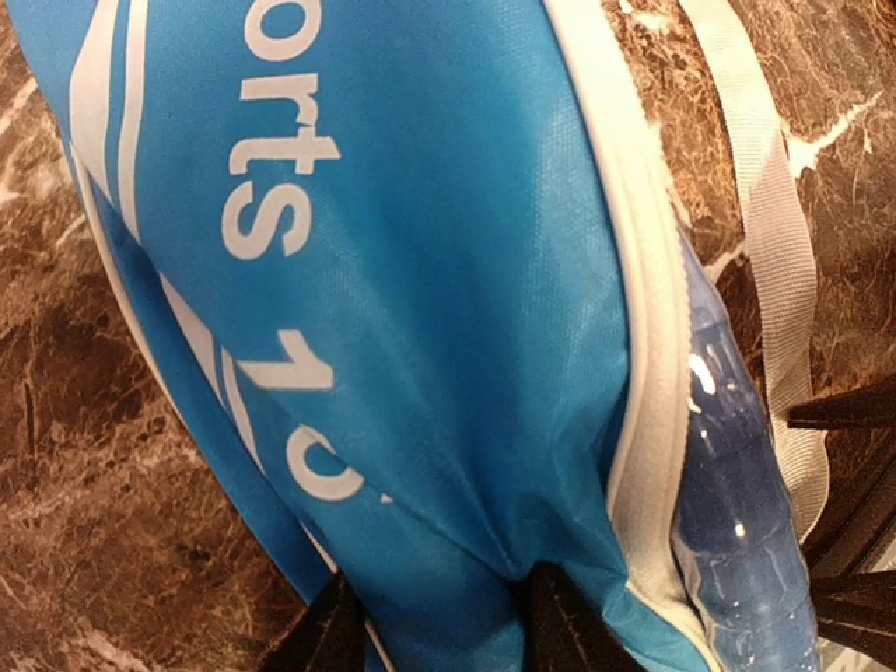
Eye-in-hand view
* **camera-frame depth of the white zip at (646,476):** 73 mm.
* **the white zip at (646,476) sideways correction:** Right: 33 mm.
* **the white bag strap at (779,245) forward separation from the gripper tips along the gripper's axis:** 56 mm.
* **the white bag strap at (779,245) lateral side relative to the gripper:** Right.
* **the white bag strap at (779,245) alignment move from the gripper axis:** Right: 100 mm, then up: 65 mm.
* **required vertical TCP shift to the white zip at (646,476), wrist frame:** Up: 36 mm.
